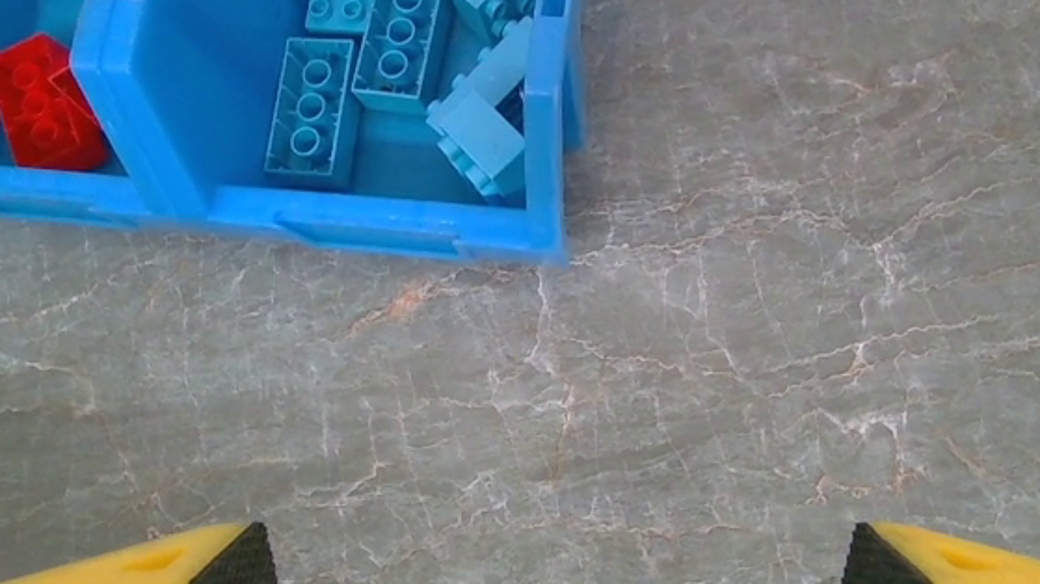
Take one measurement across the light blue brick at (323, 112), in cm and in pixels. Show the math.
Physical span ≈ 3.7 cm
Edge pixels: (276, 105), (357, 117)
Apparent span = √((357 - 276)² + (117 - 105)²) = 82 px
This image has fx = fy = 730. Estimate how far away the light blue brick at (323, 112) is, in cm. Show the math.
Depth = focal length · physical span / apparent span = 730 · 3.7 / 82 = 32.9 cm
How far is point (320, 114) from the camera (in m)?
0.319
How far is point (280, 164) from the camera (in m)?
0.322
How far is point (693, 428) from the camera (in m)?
0.305
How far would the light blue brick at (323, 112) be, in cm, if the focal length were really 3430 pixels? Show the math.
Depth = focal length · physical span / apparent span = 3430 · 3.7 / 82 = 154.8 cm
